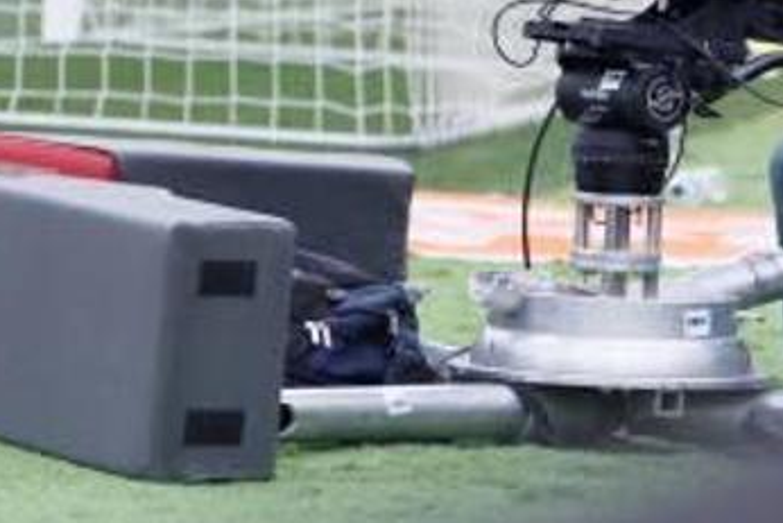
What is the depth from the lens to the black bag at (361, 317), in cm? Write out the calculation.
Edges: (284, 371), (438, 371)
True size across the view ≈ 24.6 cm
Apparent size = 438 - 284 = 154 px
Focal length ≈ 8270 px
Depth = focal length * true size / apparent size = 8270 * 24.6 / 154 = 1321.1 cm
